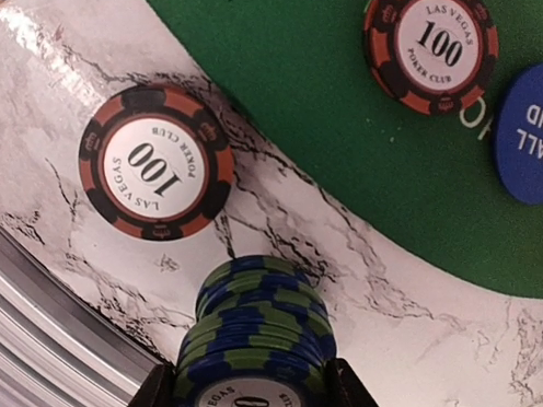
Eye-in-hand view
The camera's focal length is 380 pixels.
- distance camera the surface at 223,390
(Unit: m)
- Approximately 0.080m.
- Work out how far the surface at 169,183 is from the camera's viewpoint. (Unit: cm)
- The depth is 9.0cm.
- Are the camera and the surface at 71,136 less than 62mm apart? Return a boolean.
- False
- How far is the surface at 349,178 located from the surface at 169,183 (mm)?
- Straight line: 51mm.
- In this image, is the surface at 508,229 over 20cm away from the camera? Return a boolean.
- False
